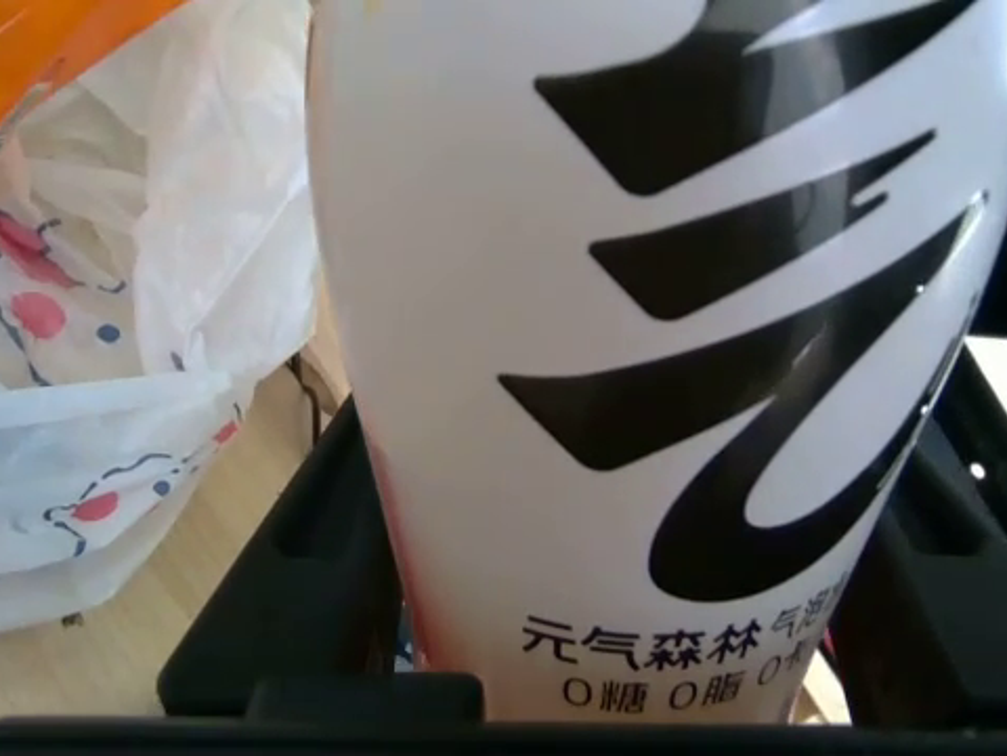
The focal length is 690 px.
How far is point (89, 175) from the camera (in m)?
0.27
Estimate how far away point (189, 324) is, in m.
0.23
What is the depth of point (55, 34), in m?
0.19
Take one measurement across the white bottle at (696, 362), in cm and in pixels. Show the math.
Physical size ≈ 5.7 cm
Endpoints: (349, 362), (953, 362)
Size in pixels = 953 − 349 = 604 px
